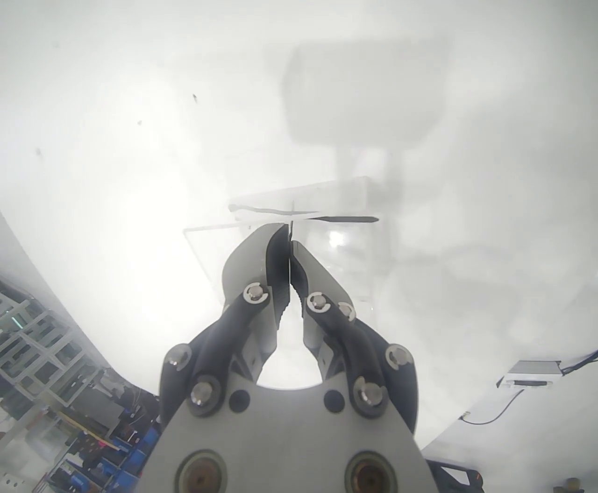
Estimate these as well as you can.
### Let me check the distance from the table at (102, 122) to point (108, 422).
They're about 4.303 meters apart.

### Let me check the distance from point (261, 102) to point (340, 198).
They're about 0.066 meters apart.

### Let me check the distance from point (336, 108) to point (301, 174).
They're about 0.038 meters apart.

### Let me check the distance from point (151, 412) to point (501, 320).
They're about 4.175 meters apart.

### the depth at point (151, 412)?
It's about 2.956 meters away.

### I need to know which of point (261, 102) and point (501, 320) is farther from the camera.
I'd go with point (501, 320).

### How much distance separates the camera from the table at (102, 122)?
Approximately 0.150 meters.

### Along the viewing direction, how far away is point (336, 108)?
It's about 0.106 meters away.

